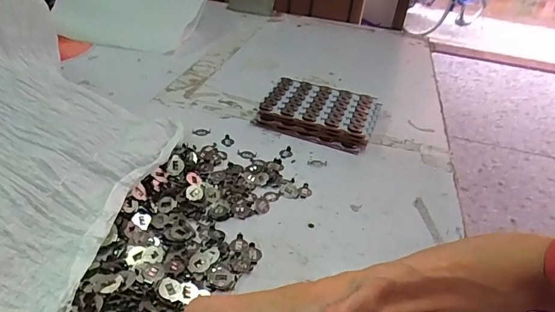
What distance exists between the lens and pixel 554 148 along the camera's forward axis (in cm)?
225.0

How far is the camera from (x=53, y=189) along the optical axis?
0.319 m

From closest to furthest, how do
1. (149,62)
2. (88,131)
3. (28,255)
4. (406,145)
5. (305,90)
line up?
(28,255) → (88,131) → (406,145) → (305,90) → (149,62)

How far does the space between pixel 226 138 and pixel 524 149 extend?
7.306 ft

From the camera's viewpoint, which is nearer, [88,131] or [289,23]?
[88,131]

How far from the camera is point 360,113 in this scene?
1.755 ft

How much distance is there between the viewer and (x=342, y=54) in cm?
101.7

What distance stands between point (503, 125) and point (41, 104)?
262.7 centimetres

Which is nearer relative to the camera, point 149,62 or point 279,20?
point 149,62

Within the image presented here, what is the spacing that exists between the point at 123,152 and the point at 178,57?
1.255 ft

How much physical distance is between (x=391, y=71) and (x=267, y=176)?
2.333 feet

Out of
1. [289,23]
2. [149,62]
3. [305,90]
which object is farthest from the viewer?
[289,23]

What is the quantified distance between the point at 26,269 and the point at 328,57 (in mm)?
876

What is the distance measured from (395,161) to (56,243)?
0.373 m

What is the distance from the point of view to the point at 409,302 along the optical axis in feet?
0.837

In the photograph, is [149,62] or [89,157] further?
[149,62]

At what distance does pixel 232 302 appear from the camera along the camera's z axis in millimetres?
207

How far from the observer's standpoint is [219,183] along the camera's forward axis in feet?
1.376

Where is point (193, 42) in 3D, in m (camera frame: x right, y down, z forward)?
(-0.163, -0.220, 0.783)

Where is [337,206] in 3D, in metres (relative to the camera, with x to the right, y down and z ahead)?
(0.062, 0.052, 0.416)

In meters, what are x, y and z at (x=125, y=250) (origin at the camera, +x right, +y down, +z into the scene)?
(-0.125, 0.078, 0.332)

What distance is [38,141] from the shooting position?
33.0 cm

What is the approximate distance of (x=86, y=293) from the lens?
0.286 m
